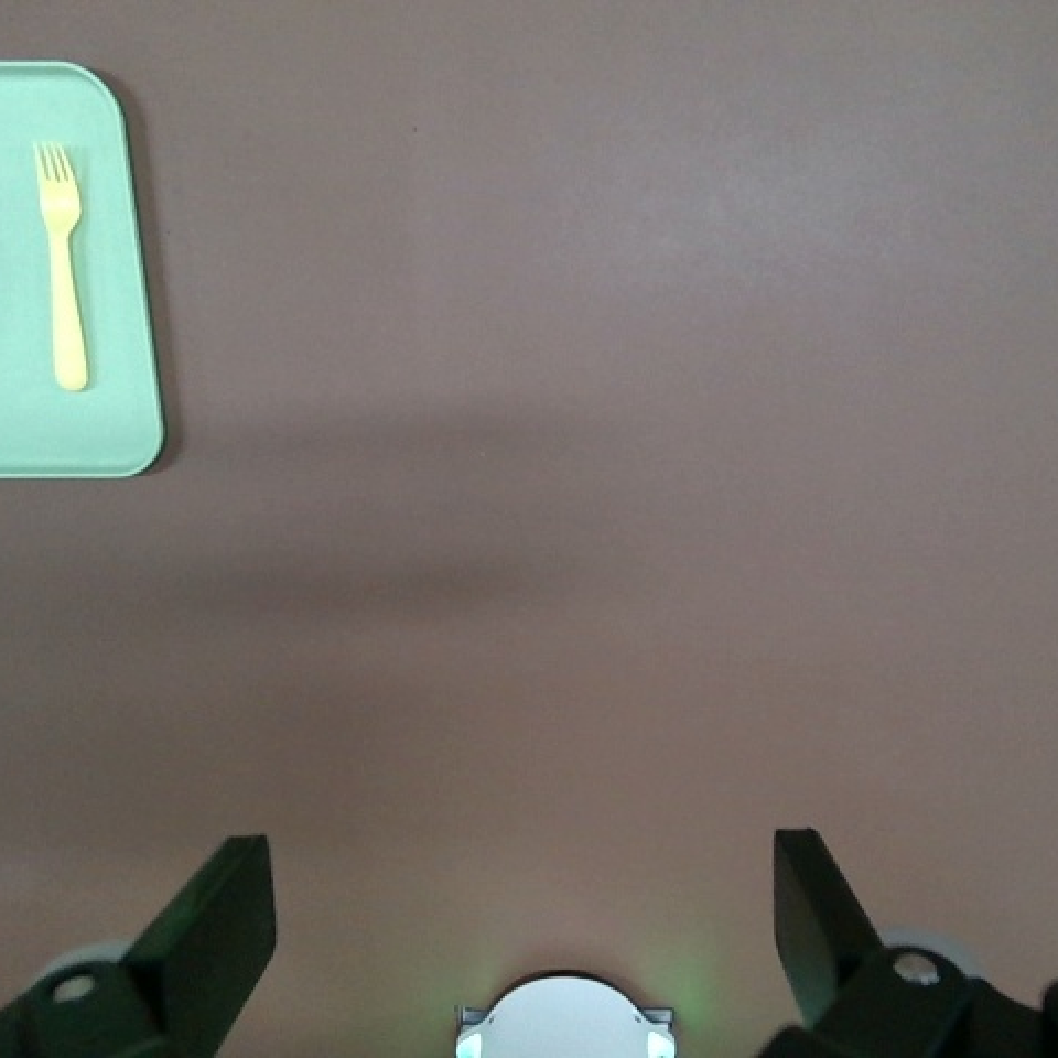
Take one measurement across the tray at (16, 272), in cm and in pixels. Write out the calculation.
Physical size: about 27.1 cm
Opposite edges: (16, 62), (16, 474)
Size in the image = 474 - 62 = 412 px
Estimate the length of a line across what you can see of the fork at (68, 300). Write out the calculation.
Physical size: about 15.7 cm
Opposite edges: (54, 145), (76, 388)
Size in the image = sqrt((76 - 54)^2 + (388 - 145)^2) = 244 px
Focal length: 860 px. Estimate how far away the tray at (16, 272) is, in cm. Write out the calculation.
Distance = focal length * physical size / size in the image = 860 * 27.1 / 412 = 56.6 cm
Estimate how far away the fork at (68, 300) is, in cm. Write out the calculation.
Distance = focal length * physical size / size in the image = 860 * 15.7 / 244 = 55.3 cm
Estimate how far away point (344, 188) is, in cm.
55.4
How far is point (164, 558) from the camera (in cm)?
62.8
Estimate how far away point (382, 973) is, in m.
0.729
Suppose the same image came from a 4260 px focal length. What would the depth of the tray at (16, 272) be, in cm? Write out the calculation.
Distance = focal length * physical size / size in the image = 4260 * 27.1 / 412 = 280.2 cm
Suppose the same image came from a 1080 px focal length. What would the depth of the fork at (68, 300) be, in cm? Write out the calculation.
Distance = focal length * physical size / size in the image = 1080 * 15.7 / 244 = 69.5 cm
